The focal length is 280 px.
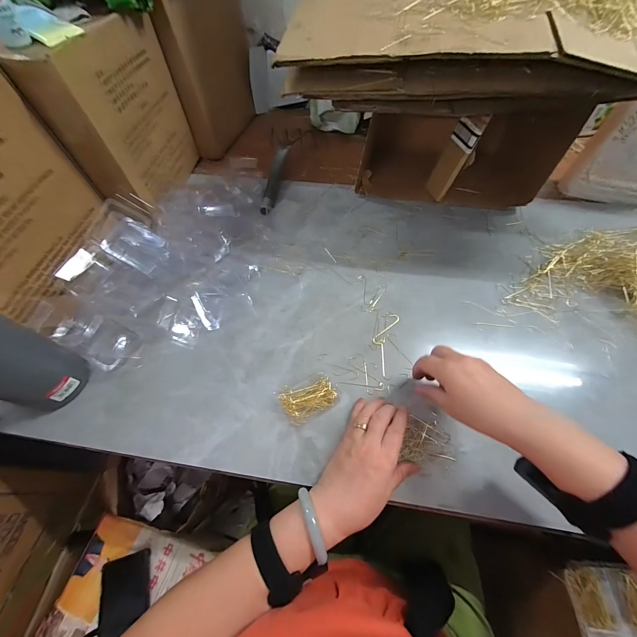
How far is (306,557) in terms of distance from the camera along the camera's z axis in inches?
10.70

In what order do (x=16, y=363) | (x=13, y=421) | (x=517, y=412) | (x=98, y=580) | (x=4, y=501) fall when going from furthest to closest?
1. (x=98, y=580)
2. (x=4, y=501)
3. (x=13, y=421)
4. (x=16, y=363)
5. (x=517, y=412)

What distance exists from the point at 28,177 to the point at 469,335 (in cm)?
68.3

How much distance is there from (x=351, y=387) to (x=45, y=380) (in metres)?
0.393

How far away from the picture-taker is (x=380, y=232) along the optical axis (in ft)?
1.827

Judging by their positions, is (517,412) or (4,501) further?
(4,501)

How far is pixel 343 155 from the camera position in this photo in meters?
0.746

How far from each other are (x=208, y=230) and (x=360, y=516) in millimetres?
504

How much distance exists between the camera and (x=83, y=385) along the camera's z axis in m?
0.399

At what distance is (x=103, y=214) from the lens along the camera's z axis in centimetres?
50.3

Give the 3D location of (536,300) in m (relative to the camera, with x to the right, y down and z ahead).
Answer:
(0.372, -0.030, 0.472)

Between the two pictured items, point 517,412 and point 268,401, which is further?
point 268,401

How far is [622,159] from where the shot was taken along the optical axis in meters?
0.587

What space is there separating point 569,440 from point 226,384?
1.255 ft

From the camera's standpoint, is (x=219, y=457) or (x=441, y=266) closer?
(x=219, y=457)

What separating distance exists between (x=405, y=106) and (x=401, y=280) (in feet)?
0.844

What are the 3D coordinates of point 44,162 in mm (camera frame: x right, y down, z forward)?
(-404, -230, 409)

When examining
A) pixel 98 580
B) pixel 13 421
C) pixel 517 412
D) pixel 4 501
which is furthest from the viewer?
pixel 98 580

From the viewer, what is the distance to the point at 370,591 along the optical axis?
0.340 m

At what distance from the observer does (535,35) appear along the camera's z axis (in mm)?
324

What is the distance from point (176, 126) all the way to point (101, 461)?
0.768m

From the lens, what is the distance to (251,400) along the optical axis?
386 millimetres

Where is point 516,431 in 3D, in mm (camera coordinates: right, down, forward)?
(180, 103, 253)
